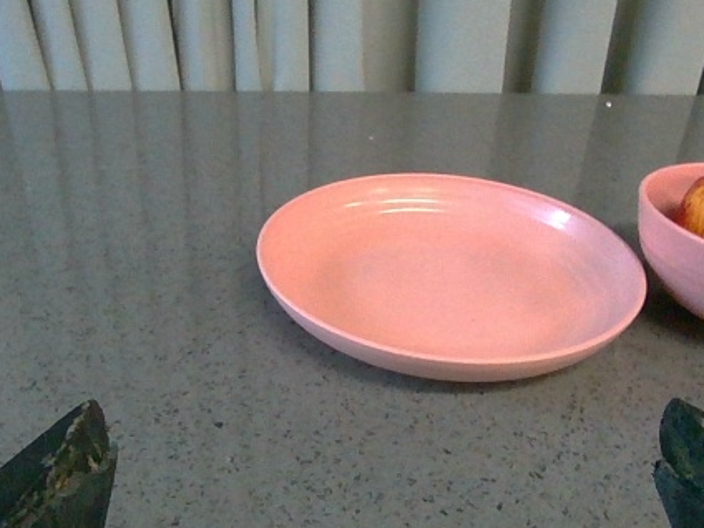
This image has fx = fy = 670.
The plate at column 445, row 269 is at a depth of thirty-seven centimetres.
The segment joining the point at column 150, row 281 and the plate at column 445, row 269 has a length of sixteen centimetres.
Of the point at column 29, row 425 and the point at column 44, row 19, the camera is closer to the point at column 29, row 425.
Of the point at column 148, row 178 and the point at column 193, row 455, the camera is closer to the point at column 193, row 455.
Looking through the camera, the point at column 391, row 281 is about thirty-six centimetres away.
